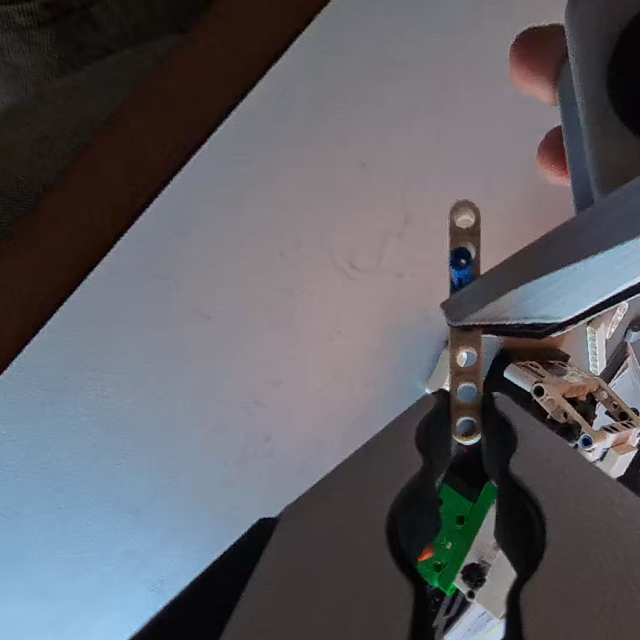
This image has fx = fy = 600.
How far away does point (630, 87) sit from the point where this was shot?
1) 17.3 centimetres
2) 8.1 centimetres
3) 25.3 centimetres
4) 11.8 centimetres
4

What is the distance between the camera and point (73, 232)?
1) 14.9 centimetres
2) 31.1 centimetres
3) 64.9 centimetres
1

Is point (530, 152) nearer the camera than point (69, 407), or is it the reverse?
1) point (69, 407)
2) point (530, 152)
1

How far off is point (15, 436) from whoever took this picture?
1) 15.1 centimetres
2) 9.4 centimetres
1

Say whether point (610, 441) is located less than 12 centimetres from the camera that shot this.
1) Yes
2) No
2

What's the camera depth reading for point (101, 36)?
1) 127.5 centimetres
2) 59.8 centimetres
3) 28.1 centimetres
3

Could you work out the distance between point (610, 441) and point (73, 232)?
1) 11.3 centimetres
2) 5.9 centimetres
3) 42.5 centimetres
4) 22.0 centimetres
4

